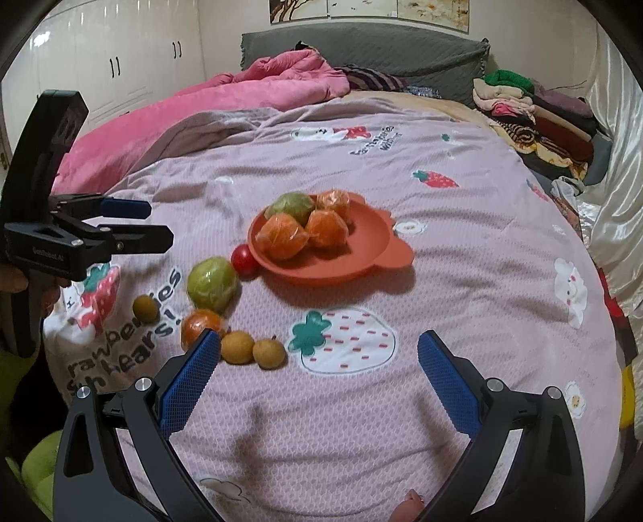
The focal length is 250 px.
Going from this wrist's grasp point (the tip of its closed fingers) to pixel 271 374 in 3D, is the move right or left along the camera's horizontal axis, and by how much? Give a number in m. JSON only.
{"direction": "left", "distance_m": 0.034}

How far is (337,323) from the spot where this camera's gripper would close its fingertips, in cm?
5.2

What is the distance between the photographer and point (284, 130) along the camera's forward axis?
483 millimetres

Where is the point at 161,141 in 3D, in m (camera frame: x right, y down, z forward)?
(-0.319, -0.251, 0.380)

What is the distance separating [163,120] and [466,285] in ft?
2.164

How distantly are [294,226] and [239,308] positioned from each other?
3.34 inches

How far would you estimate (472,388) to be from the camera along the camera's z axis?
0.063m

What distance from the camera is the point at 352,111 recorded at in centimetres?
60.9

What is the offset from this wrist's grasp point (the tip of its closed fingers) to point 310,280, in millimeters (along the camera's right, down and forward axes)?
(-7, -25, 48)

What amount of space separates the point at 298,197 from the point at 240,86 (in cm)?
59.2

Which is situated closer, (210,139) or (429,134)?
(210,139)

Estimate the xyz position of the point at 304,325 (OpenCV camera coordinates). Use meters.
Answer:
(-0.010, 0.046, 0.182)

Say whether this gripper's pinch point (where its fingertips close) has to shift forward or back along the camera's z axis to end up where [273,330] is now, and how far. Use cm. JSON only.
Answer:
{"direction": "forward", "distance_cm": 5.3}

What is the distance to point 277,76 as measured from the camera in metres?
1.079

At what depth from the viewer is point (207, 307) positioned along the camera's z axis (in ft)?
0.592

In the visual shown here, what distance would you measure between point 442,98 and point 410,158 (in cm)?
162.5

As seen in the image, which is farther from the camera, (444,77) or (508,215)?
(444,77)

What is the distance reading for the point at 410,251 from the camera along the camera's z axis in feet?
0.640

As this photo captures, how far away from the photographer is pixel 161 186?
330mm

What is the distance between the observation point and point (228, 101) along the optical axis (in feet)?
1.697

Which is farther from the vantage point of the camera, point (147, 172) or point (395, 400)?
point (147, 172)

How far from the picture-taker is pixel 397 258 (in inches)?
7.44

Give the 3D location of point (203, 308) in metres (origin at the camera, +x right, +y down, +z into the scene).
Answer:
(-0.092, 0.035, 0.180)

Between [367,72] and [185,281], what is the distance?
1751 millimetres

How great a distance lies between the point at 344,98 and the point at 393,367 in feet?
4.093

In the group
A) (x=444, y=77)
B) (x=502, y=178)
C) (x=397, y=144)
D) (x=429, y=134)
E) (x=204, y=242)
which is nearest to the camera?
(x=204, y=242)

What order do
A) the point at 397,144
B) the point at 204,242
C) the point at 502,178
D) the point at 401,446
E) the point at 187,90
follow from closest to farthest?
the point at 401,446 → the point at 204,242 → the point at 502,178 → the point at 397,144 → the point at 187,90
